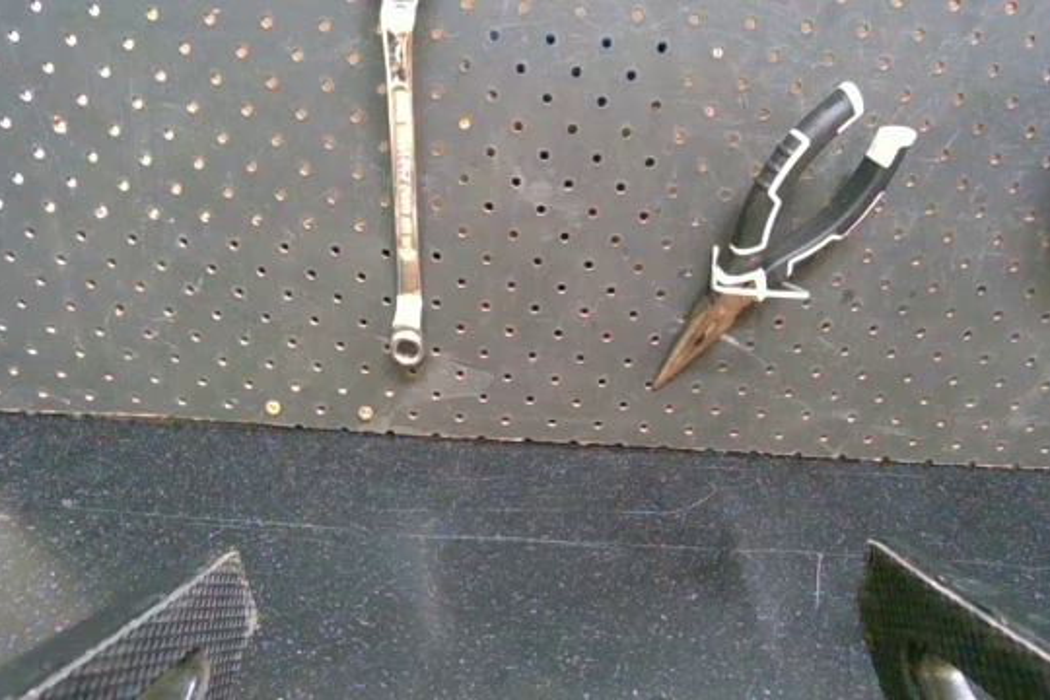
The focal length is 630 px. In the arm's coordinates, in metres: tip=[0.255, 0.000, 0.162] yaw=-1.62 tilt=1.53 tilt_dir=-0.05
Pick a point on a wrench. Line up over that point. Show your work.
Wrench: at (407, 187)
Going straight down, the gripper lands: below the image
Error right in the image ≈ -0.079 m
Error up in the image ≈ 0.230 m
Image right, in the arm's axes = (cos(yaw), sin(yaw)) = (cos(-1.62), sin(-1.62)) = (-0.049, -0.999)
Image up, in the arm's axes = (-sin(yaw), cos(yaw)) = (0.999, -0.049)
Move = error right * image right + error up * image up = -0.079 * (-0.049, -0.999) + 0.230 * (0.999, -0.049) = (0.234, 0.068) m
Target = tip + move = (0.255, 0.000) + (0.234, 0.068) = (0.489, 0.068) m
Distance to move = sqrt(0.234^2 + 0.068^2) = 0.244 m
Lined up already (within 0.02 m)? 0.244 >= 0.02, so no
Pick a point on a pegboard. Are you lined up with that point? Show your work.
Pegboard: at (160, 245)
Going straight down, the gripper lands: below the image
Error right in the image ≈ -0.206 m
Error up in the image ≈ 0.226 m
Image right, in the arm's axes = (cos(yaw), sin(yaw)) = (cos(-1.62), sin(-1.62)) = (-0.049, -0.999)
Image up, in the arm's axes = (-sin(yaw), cos(yaw)) = (0.999, -0.049)
Move = error right * image right + error up * image up = -0.206 * (-0.049, -0.999) + 0.226 * (0.999, -0.049) = (0.236, 0.195) m
Target = tip + move = (0.255, 0.000) + (0.236, 0.195) = (0.491, 0.195) m
Distance to move = sqrt(0.236^2 + 0.195^2) = 0.306 m
Lined up (within 0.02 m)? 0.306 >= 0.02, so no
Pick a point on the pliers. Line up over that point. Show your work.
Pliers: at (761, 259)
Going straight down, the gripper lands: below the image
Error right in the image ≈ 0.094 m
Error up in the image ≈ 0.228 m
Image right, in the arm's axes = (cos(yaw), sin(yaw)) = (cos(-1.62), sin(-1.62)) = (-0.049, -0.999)
Image up, in the arm's axes = (-sin(yaw), cos(yaw)) = (0.999, -0.049)
Move = error right * image right + error up * image up = 0.094 * (-0.049, -0.999) + 0.228 * (0.999, -0.049) = (0.223, -0.105) m
Target = tip + move = (0.255, 0.000) + (0.223, -0.105) = (0.478, -0.105) m
Distance to move = sqrt(0.223^2 + (-0.105)^2) = 0.246 m
Lined up already (within 0.02 m)? 0.246 >= 0.02, so no
